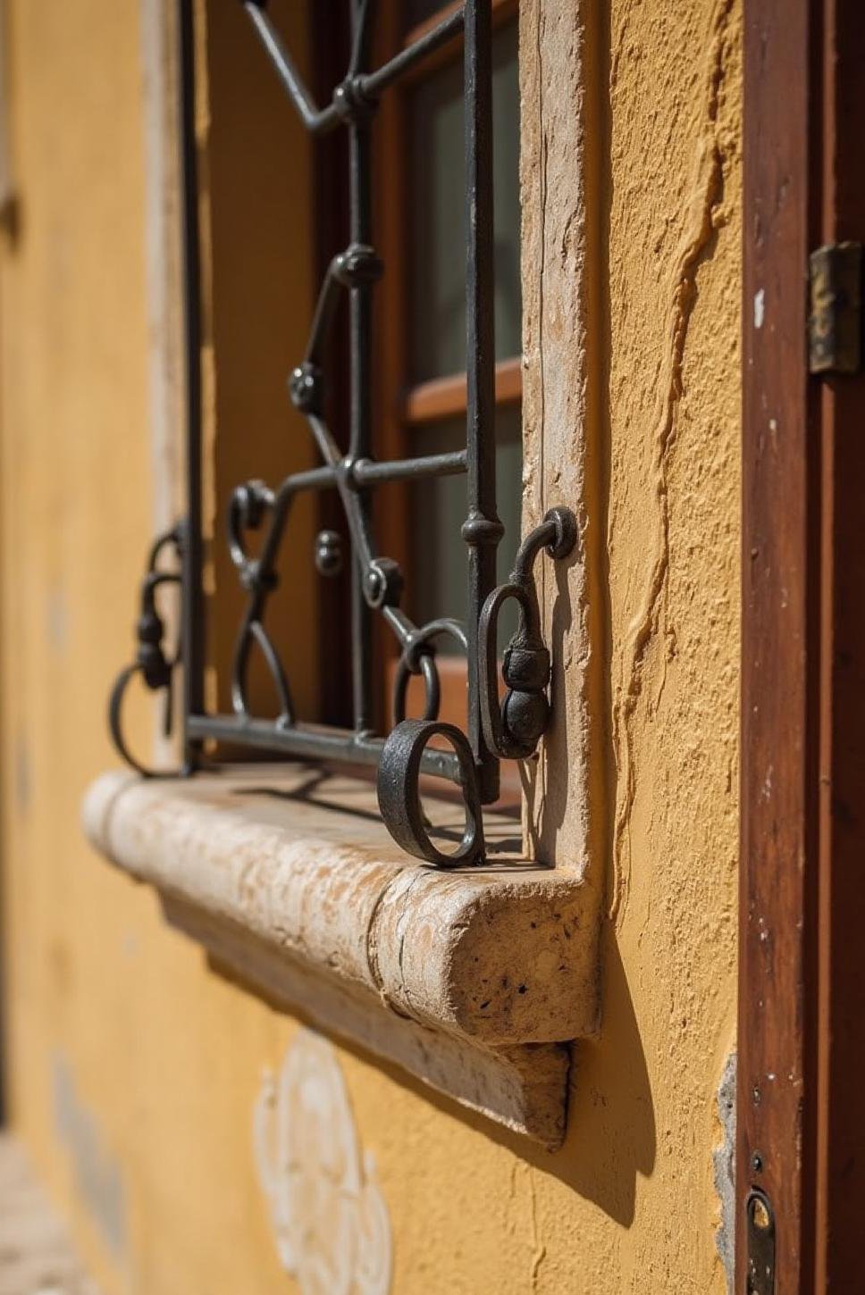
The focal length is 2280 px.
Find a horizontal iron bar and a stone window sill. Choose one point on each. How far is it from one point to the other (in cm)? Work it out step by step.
Horizontal iron bar: pixel (311, 741), depth ≈ 173.8 cm
Stone window sill: pixel (371, 929), depth ≈ 143.7 cm
Gap across the image ≈ 11.9 cm
Depth gap = 173.8 - 143.7 = 30.1 cm
Straight-line distance = √(gap across the image² + depth gap²) = √(11.9² + 30.1²) = 32.4 cm
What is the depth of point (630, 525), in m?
1.358
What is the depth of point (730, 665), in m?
1.283
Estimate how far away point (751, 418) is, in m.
1.242
